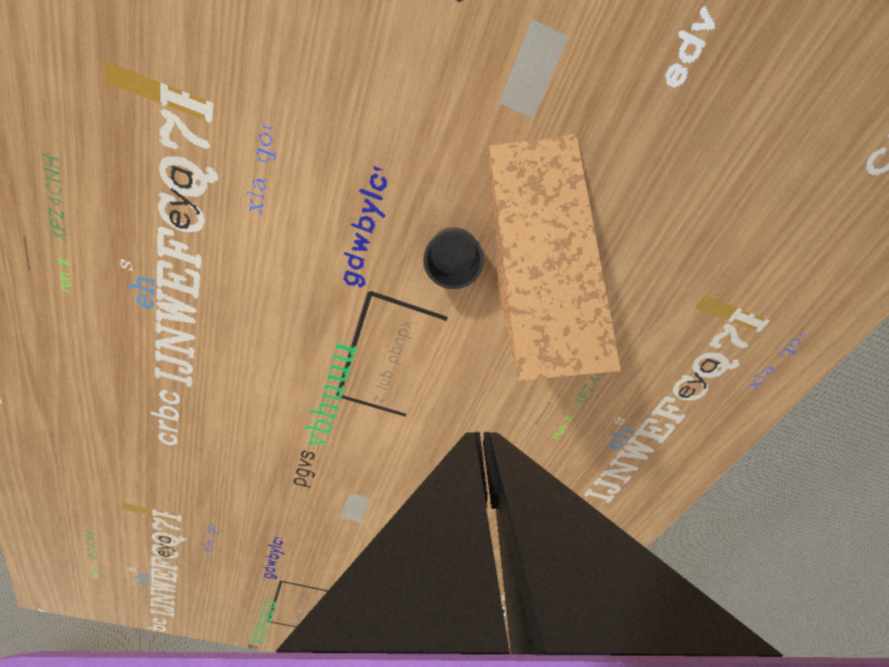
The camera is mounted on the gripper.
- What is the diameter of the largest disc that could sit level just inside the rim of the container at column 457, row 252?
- About 0.029 m.
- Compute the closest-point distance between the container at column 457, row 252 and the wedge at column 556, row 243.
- About 0.008 m.
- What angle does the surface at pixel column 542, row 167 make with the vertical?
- About 46 degrees.
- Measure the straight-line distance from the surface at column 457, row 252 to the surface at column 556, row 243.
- About 0.060 m.
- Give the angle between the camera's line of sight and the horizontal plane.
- About 60 degrees.
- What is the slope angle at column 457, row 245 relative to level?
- About 0 degrees.
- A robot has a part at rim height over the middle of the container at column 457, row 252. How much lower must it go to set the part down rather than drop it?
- About 0.012 m.
